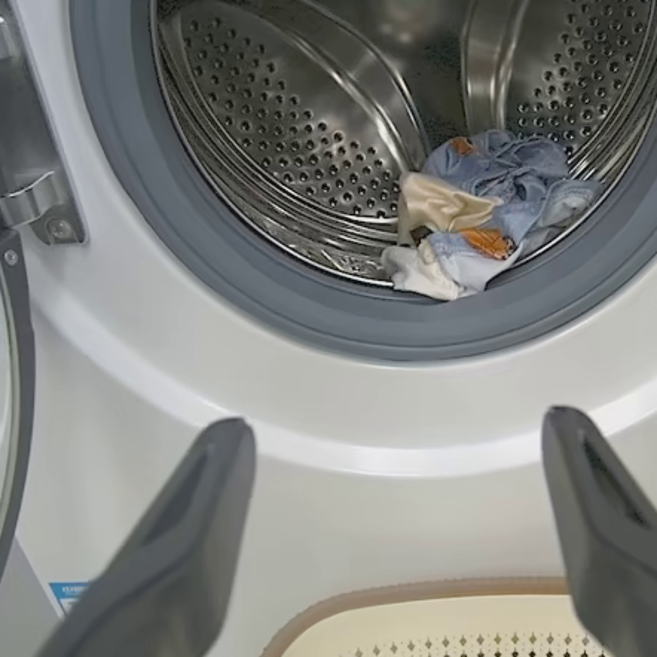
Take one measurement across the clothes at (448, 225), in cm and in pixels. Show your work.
Real span ≈ 15.0 cm
Edge pixels: (388, 270), (558, 145)
Span in pixels = √((558 - 388)² + (270 - 145)²) = 211 px
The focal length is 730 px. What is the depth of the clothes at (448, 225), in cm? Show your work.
Depth = focal length × real span / span in pixels = 730 × 15.0 / 211 = 51.9 cm
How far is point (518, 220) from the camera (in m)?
0.471
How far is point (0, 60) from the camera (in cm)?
32.0
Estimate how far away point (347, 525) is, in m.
0.483
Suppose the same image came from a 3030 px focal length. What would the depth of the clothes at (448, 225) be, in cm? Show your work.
Depth = focal length × real span / span in pixels = 3030 × 15.0 / 211 = 215.4 cm
